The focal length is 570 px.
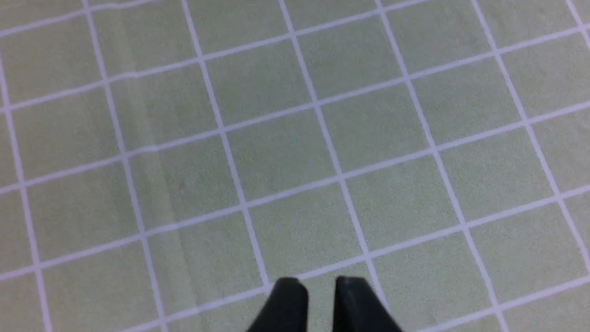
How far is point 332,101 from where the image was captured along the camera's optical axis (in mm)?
287

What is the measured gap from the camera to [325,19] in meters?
0.300

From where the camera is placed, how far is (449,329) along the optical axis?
0.257 meters

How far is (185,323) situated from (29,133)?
11.9 cm

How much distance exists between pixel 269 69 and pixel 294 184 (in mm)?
61

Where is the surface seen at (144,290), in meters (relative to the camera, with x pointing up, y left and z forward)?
(-0.056, 0.068, 0.261)

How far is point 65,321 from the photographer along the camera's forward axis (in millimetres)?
257

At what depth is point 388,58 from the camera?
294 millimetres

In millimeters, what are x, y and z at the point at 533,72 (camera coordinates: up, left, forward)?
(48, -122, 293)

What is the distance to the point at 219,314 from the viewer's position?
258 mm

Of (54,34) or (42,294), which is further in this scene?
(54,34)

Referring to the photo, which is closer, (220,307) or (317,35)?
(220,307)

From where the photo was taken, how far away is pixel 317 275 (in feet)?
0.863

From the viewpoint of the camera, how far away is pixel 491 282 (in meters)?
0.263

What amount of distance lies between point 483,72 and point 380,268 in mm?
114

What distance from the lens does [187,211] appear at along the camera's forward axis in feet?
0.888

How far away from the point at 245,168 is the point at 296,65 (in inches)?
2.35

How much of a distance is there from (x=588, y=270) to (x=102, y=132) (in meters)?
0.240

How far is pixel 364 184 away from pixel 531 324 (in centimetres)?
9.9

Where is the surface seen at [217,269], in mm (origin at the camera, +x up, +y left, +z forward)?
(-47, 36, 263)

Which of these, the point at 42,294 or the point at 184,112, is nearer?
the point at 42,294
